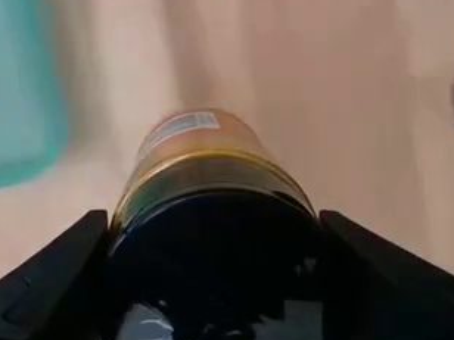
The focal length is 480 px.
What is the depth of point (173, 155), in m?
0.102
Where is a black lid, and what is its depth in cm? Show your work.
Position in the image: (223, 336)
Endpoints: (103, 313), (330, 294)
Apparent span = √((330 − 103)² + (313 − 294)²) = 228 px
Actual span ≈ 3.8 cm
Depth = focal length × actual span ÷ apparent span = 480 × 3.8 ÷ 228 = 8.0 cm
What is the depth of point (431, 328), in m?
0.063
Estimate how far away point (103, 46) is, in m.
0.291
